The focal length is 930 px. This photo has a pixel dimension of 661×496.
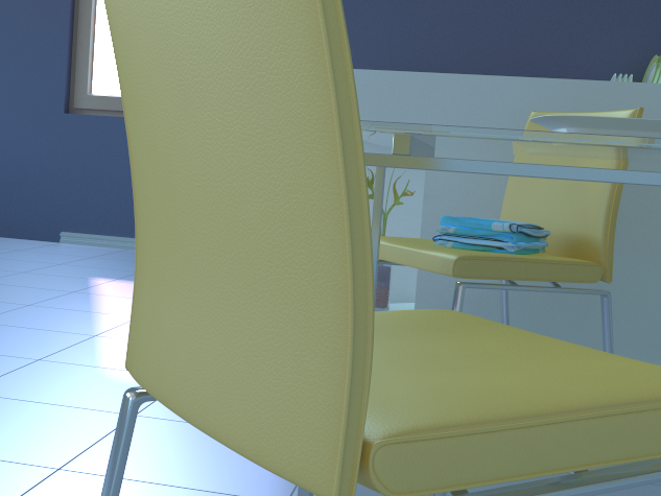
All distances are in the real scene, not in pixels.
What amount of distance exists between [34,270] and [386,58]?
2038mm

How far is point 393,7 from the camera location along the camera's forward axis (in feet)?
15.3

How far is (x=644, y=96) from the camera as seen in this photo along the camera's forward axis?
242 centimetres

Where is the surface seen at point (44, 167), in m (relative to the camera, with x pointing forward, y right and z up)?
(5.02, -1.58, 0.44)

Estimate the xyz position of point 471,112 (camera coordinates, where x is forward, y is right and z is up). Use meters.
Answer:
(2.49, 0.37, 0.36)

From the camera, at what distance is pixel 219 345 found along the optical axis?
0.66m

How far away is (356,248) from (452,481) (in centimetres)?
17

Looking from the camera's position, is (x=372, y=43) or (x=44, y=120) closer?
(x=372, y=43)

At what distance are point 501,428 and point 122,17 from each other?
0.43 meters

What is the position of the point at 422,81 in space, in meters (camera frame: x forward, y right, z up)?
(2.50, 0.25, 0.45)

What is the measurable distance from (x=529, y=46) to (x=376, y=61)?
752 millimetres

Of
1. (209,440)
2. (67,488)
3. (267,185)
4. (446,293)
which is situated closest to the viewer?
(267,185)

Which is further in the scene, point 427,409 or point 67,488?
point 67,488

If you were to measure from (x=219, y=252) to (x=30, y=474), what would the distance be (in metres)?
1.00

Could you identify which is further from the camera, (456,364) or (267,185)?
(456,364)

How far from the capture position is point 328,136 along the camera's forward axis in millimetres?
548

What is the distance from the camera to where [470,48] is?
4618mm

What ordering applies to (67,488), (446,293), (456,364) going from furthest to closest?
(446,293)
(67,488)
(456,364)

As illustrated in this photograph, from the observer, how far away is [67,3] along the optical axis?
16.1ft

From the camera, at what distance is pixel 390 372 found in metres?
0.75

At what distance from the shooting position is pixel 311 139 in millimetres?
557

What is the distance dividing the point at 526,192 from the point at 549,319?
0.45 metres

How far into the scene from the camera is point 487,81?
247 cm
